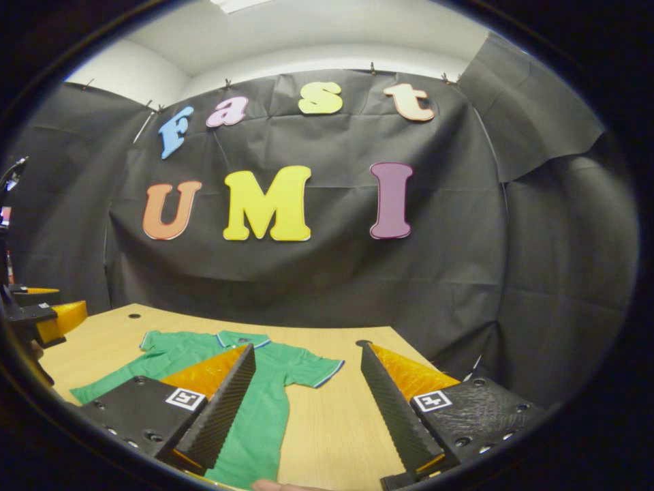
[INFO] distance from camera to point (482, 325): 24.0in.
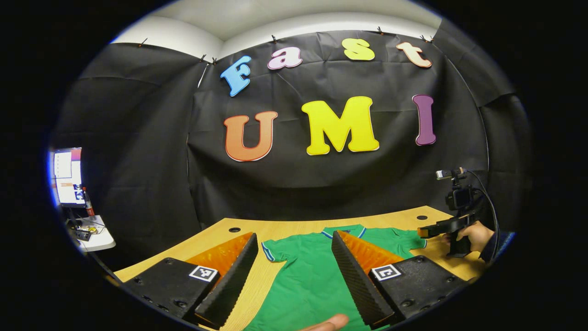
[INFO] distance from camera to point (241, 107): 28.2in.
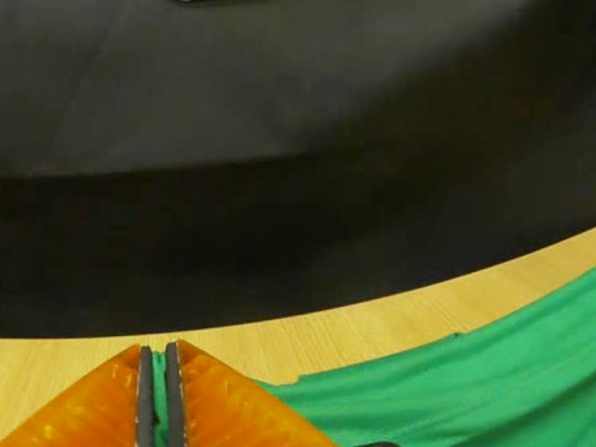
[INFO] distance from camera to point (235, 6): 11.8in.
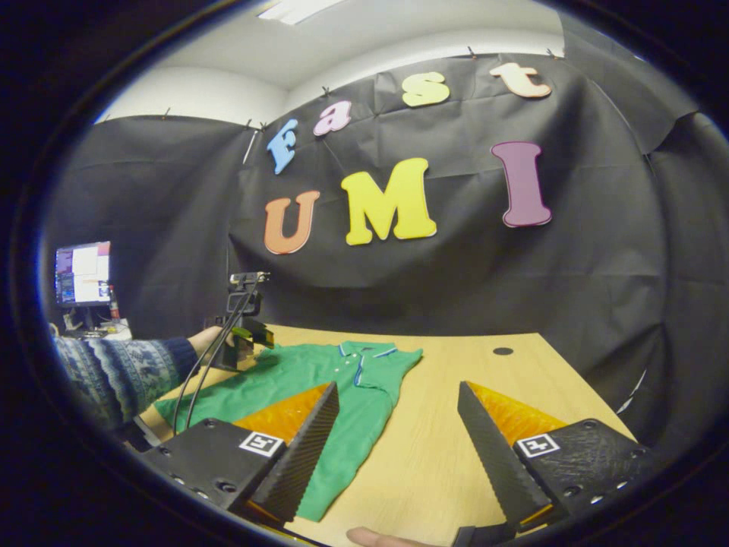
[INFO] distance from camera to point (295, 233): 39.8in.
